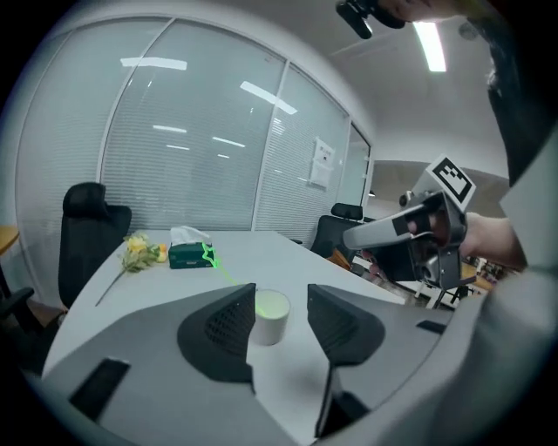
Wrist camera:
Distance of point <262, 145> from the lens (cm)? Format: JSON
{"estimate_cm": 89.8}

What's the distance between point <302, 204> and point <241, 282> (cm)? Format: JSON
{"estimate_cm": 101.3}

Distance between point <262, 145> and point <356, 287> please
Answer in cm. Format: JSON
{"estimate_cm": 104.4}

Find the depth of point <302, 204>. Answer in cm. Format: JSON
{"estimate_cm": 127.4}

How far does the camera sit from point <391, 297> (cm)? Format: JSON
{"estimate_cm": 38.4}

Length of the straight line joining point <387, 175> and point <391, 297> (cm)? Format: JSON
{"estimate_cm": 562.8}

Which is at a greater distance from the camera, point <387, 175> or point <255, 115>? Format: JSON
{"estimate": "point <387, 175>"}

